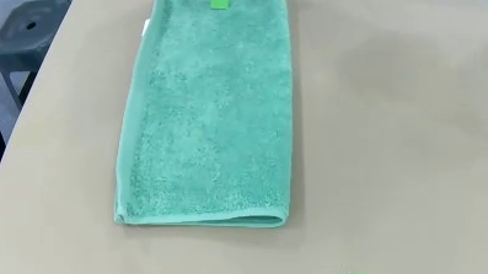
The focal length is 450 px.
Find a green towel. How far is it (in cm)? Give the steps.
Pixel: (207, 133)
Opposite edges: (128, 97), (292, 101)
Apparent size = √((292 - 128)² + (101 - 97)²) = 164 px
Real size ≈ 17.3 cm
Depth = focal length · real size / apparent size = 450 · 17.3 / 164 = 47.5 cm
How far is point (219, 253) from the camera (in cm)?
38.8
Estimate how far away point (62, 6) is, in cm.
132.9
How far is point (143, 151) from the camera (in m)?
0.438
